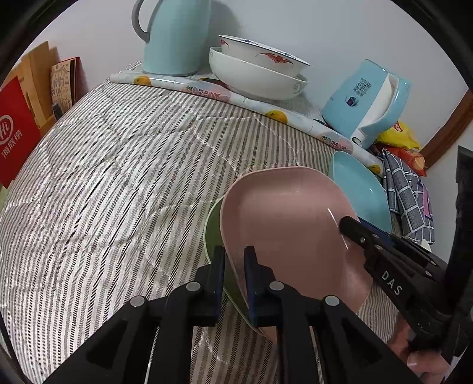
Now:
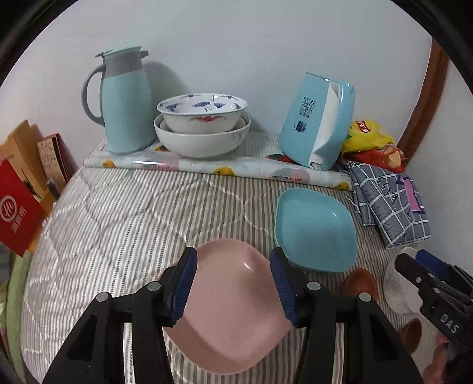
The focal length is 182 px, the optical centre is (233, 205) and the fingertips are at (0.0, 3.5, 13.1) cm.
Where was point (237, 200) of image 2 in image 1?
[289, 147]
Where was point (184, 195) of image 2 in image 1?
[233, 125]
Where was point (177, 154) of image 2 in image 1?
[229, 87]
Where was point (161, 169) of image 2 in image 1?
[207, 95]
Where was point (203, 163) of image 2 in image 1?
[257, 102]
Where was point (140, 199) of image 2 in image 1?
[180, 117]
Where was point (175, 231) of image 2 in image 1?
[223, 157]
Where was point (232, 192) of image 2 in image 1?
[284, 138]
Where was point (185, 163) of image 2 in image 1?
[238, 96]
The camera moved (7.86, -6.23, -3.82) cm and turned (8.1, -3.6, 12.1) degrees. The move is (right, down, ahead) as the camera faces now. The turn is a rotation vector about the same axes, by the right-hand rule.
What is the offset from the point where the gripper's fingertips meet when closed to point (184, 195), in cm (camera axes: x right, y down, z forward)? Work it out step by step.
Match in image 1: (233, 125)
Lens distortion: small
Corrected for the turn = (233, 125) rotated by (-8.1, 3.6, -12.1) degrees = (231, 154)
Disparity in x = 231 - 184 = 47 px
Pixels from centre = 231 - 233 = -2 px
Depth = (focal length × move right - pixels from centre × move ahead) / disparity = (182 × 7.86 - (-2) × (-3.82)) / 47 = (1430.52 - 7.64) / 47 = 1422.88 / 47 = 30.3 cm
Right of the camera ≈ -8.4 cm
Down from the camera ≈ -1.7 cm
From the fingertips = (right, down, depth) - fingertips = (-8.4, -1.7, 30.3) - (0.0, 3.5, 13.1) = (-8.4, -5.2, 17.2) cm
Between the fingers? no
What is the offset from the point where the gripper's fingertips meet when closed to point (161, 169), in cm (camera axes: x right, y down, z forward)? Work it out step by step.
Match in image 1: (207, 95)
Lens distortion: noticeable, but triangulation still works here
Corrected for the turn = (207, 95) rotated by (-8.1, 3.6, -12.1) degrees = (202, 134)
Disparity in x = 202 - 161 = 41 px
Pixels from centre = 202 - 233 = -31 px
Depth = (focal length × move right - pixels from centre × move ahead) / disparity = (182 × 7.86 - (-31) × (-3.82)) / 41 = (1430.52 - 118.42) / 41 = 1312.1 / 41 = 32.0 cm
Right of the camera ≈ -13.7 cm
Down from the camera ≈ -6.8 cm
From the fingertips = (right, down, depth) - fingertips = (-13.7, -6.8, 32.0) - (0.0, 3.5, 13.1) = (-13.7, -10.3, 18.9) cm
Between the fingers? no
